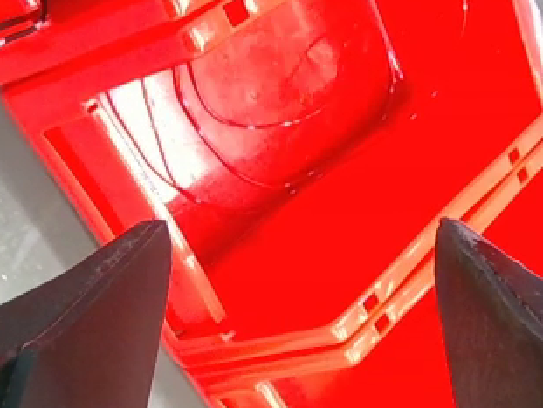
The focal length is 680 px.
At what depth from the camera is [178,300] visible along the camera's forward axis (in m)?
0.240

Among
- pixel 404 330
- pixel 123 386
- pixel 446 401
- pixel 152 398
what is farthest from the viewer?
pixel 404 330

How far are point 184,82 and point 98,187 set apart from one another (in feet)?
0.221

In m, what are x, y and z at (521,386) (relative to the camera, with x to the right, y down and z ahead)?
(0.033, 0.024, 0.091)

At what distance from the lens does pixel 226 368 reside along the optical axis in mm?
252

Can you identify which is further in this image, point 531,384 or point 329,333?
point 329,333

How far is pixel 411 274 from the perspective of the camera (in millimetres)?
248

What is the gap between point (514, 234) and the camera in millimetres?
336

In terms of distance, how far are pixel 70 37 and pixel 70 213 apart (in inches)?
3.32

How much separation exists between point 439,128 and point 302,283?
0.333 feet

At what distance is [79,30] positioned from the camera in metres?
0.184

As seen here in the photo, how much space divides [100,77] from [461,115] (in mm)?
171

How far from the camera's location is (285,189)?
304 millimetres

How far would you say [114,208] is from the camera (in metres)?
0.220

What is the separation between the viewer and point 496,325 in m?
0.102

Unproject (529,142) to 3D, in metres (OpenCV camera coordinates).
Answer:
(0.105, -0.025, 0.274)

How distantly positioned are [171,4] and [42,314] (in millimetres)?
104

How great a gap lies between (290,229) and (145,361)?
159 millimetres

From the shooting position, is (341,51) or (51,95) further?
(341,51)

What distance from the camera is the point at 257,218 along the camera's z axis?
0.979 ft

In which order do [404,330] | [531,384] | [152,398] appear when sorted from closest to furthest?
1. [531,384]
2. [152,398]
3. [404,330]

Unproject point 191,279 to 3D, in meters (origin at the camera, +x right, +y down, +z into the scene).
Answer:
(-0.027, 0.025, 0.235)

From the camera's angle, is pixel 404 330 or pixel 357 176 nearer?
pixel 357 176
